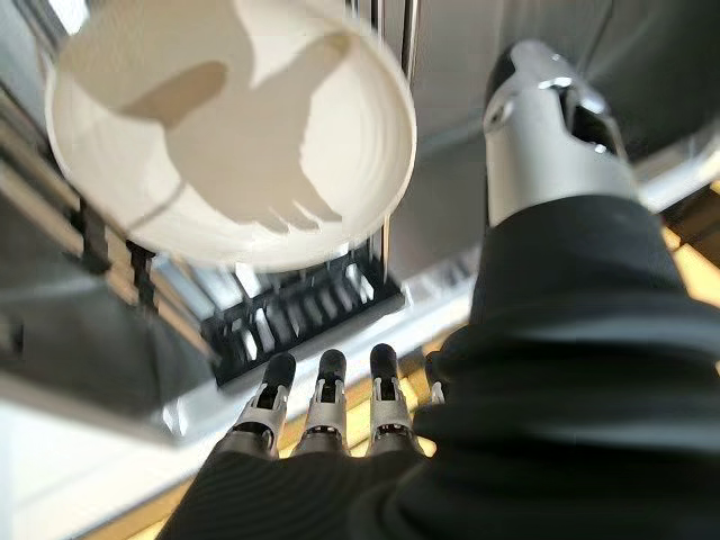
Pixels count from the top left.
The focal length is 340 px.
Question: Point 586,68 is how far from the camera? In cm, please.
Answer: 53.3 cm

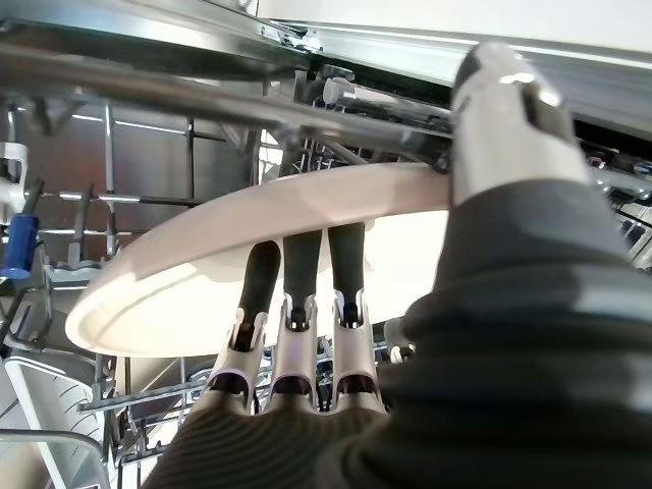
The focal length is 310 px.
Question: Point 514,400 is how far from the camera? In cm, please.
Answer: 4.0 cm

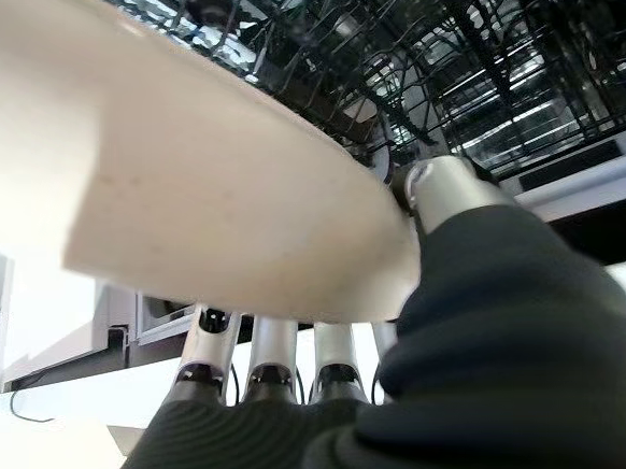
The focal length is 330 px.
Question: Point 354,272 is how far from the camera? In cm, please.
Answer: 8.5 cm

